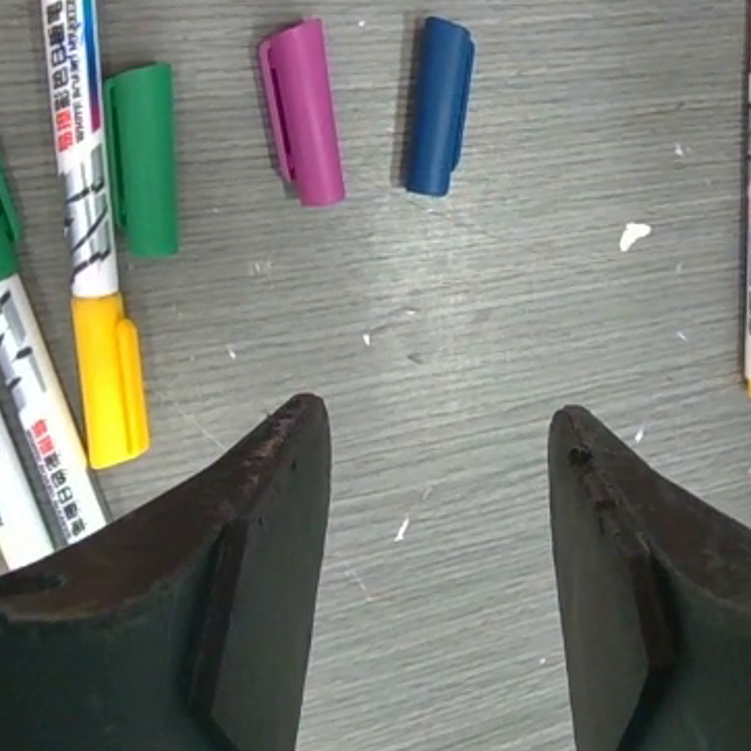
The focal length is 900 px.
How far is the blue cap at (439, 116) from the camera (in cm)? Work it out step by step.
Actual size ≈ 4.0 cm
Edges: (431, 193), (449, 22)
Size in pixels = √((449 - 431)² + (193 - 22)²) = 172 px
Distance from the camera = focal length × actual size / size in pixels = 900 × 4.0 / 172 = 20.9 cm
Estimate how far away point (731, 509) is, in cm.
29.6
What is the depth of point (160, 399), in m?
0.22
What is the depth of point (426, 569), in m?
0.26
